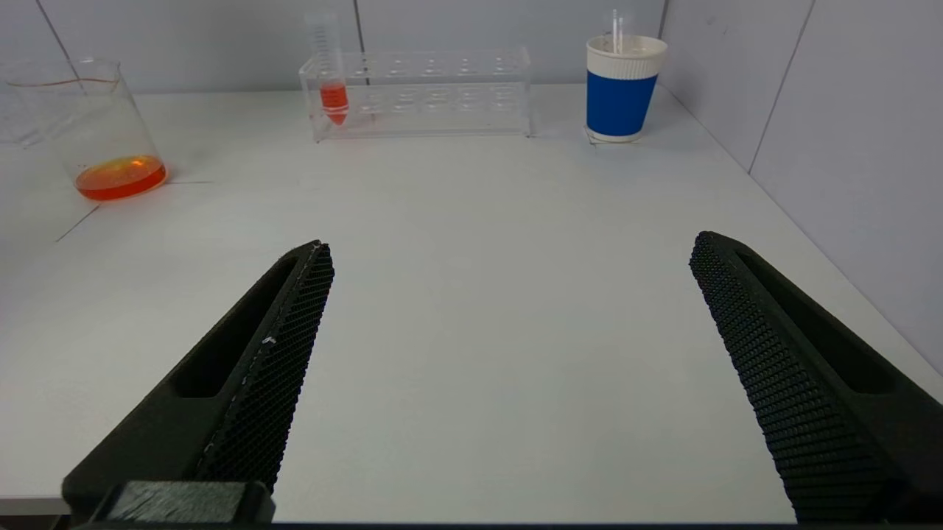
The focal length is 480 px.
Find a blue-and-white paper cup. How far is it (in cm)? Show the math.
Pixel: (620, 72)
Endpoints: (626, 40), (626, 141)
Size in pixels = 141 - 40 = 101 px
True size: about 10.3 cm
Distance = focal length * true size / size in pixels = 480 * 10.3 / 101 = 49.0 cm
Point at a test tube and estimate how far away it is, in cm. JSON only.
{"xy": [335, 90], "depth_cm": 50.6}
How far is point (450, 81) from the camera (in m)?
0.668
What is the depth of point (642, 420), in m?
0.246
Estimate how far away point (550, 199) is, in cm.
41.9
